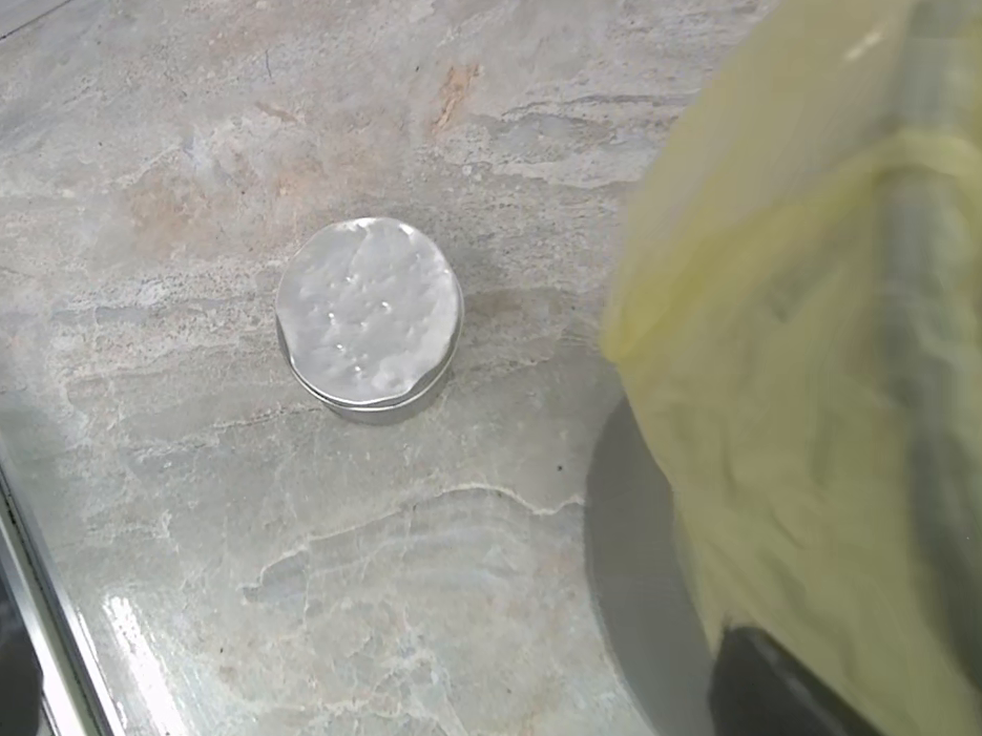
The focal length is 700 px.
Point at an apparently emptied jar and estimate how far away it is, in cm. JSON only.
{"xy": [368, 306], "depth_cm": 31.5}
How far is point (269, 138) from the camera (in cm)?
42.3
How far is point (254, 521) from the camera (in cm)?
34.8
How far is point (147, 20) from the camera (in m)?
0.458
